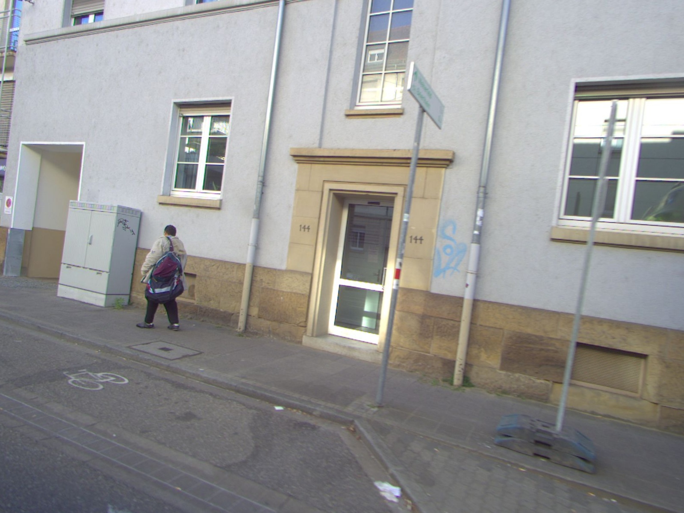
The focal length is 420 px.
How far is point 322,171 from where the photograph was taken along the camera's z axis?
665cm

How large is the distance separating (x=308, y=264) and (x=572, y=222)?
375 centimetres

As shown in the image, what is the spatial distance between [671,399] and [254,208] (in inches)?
242

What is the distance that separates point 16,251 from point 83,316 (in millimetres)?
4956

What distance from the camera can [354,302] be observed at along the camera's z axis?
27.3ft

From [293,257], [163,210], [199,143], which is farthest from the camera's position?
[199,143]

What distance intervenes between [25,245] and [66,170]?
2130mm

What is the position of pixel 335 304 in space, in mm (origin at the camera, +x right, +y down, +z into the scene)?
(-100, 755, 6938)

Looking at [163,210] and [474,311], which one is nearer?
[474,311]

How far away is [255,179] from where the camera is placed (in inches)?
284

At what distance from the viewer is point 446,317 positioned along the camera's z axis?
18.5 ft

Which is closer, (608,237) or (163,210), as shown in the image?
(608,237)

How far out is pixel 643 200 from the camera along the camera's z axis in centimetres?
498

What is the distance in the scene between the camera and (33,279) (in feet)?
34.6

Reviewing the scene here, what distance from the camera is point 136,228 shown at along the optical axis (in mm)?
8222

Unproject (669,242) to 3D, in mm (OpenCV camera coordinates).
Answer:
(3655, -148, 4629)

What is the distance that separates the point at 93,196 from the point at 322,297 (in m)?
5.72

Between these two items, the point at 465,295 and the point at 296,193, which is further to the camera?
the point at 296,193

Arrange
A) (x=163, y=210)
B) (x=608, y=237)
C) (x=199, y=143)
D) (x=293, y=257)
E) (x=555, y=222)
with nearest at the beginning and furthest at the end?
(x=608, y=237)
(x=555, y=222)
(x=293, y=257)
(x=163, y=210)
(x=199, y=143)

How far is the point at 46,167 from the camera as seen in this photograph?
425 inches

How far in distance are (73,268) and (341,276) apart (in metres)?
5.33

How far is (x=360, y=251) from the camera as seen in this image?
8.35m

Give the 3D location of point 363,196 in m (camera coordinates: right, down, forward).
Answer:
(0.33, -0.88, 6.43)
